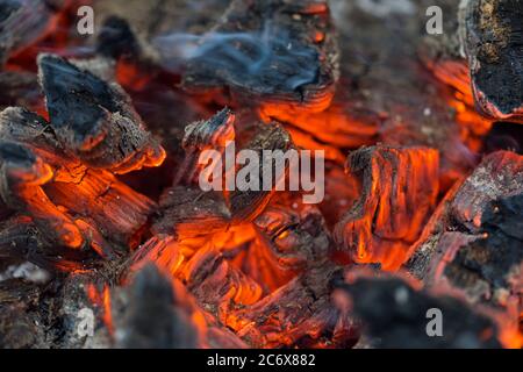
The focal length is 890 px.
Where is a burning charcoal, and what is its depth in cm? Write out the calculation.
Pixel: (410, 316)
Endpoints: (338, 294), (498, 340)
Size in pixels = √((498 - 338)² + (340 - 294)²) = 166 px
Actual size ≈ 6.0 cm
Distance = focal length · actual size / size in pixels = 890 · 6.0 / 166 = 32.2 cm
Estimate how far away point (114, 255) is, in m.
0.394
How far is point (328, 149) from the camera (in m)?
0.469
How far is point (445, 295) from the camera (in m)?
0.329
